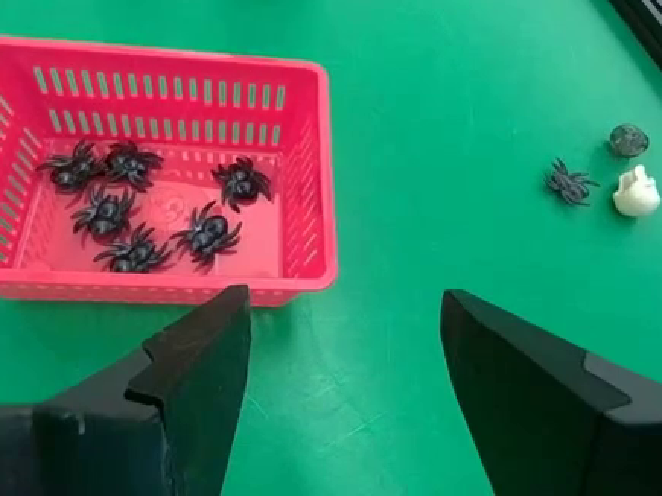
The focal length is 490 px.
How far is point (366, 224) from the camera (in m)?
0.261
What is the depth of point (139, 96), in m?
0.235
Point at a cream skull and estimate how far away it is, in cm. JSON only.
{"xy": [635, 190], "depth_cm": 27.9}
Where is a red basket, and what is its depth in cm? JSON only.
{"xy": [314, 177], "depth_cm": 21.3}
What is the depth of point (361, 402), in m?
0.215
